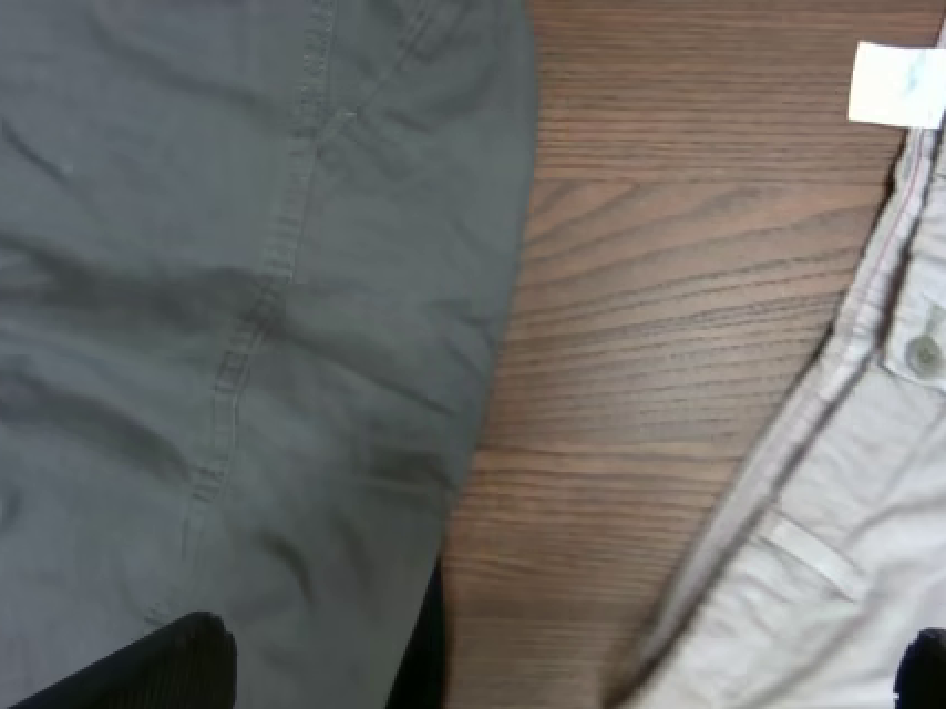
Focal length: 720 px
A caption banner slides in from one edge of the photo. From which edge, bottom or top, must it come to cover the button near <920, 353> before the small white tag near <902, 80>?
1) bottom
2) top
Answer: 1)
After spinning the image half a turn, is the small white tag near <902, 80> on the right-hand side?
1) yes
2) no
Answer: 2)
